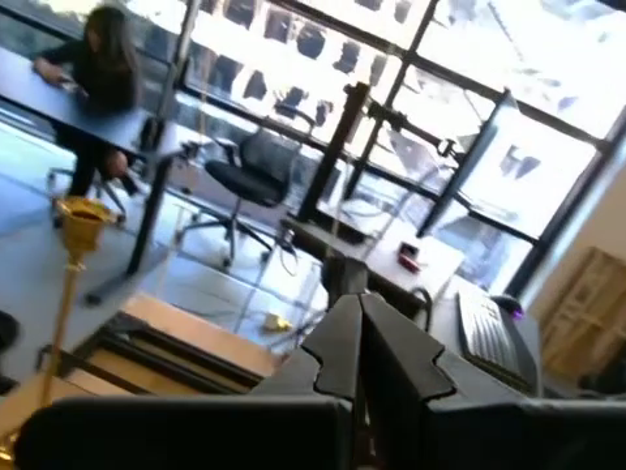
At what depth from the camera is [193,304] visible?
2326 mm

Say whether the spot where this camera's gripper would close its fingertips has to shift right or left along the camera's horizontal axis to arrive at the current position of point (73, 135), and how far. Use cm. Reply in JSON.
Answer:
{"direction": "left", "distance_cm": 101.6}

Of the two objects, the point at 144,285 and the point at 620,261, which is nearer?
the point at 144,285

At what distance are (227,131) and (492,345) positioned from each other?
276.9 centimetres

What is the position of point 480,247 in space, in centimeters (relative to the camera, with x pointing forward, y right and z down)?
(356.7, 142.5, 10.6)

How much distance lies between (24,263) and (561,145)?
3617 millimetres

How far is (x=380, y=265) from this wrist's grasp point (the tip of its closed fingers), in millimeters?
1002

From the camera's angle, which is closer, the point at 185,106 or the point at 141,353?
the point at 141,353

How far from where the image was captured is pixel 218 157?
3068 mm

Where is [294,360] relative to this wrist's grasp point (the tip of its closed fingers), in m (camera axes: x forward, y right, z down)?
(-0.041, -0.014, 0.000)

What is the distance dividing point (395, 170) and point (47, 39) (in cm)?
279.7

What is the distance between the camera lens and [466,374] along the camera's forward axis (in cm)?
6.4

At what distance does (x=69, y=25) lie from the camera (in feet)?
10.094

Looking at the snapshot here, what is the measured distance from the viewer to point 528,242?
345.2 cm

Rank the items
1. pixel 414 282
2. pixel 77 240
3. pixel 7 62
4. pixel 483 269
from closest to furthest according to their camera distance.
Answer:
pixel 77 240 < pixel 414 282 < pixel 7 62 < pixel 483 269

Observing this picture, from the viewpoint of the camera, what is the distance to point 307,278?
123.99 inches

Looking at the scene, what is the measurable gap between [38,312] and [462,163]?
1890 millimetres

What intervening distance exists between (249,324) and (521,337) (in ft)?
4.960

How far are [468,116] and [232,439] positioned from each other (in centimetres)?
351.9

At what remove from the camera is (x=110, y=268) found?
234.4 centimetres

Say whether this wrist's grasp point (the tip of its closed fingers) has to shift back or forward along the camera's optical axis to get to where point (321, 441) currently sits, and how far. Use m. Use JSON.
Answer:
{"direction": "back", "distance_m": 0.075}

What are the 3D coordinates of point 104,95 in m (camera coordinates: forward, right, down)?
(2.157, -1.062, -0.709)

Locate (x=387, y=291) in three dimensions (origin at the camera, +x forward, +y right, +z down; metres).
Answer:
(1.039, 0.185, 0.140)

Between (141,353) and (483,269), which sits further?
(483,269)

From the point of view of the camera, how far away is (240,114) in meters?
3.324

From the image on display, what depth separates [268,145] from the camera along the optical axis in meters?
3.102

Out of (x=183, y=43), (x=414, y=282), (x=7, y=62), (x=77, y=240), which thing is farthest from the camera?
(x=183, y=43)
